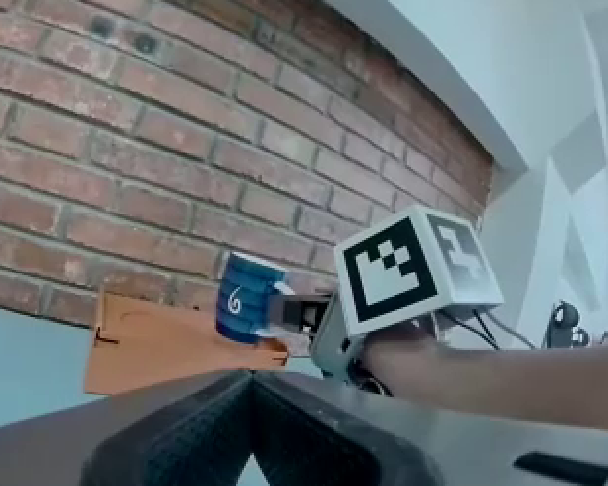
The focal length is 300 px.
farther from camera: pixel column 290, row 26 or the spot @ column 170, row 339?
pixel column 290, row 26
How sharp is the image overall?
The image is somewhat soft and grainy, without much fine detail.
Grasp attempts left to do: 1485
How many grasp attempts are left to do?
There are 1485 grasp attempts left to do.
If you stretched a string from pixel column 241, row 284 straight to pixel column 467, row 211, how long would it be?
82.1 cm
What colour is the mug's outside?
Mostly blue
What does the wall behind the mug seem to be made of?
It seems to be made of bricks with mortar between them.
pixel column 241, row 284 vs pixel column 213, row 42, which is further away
pixel column 213, row 42
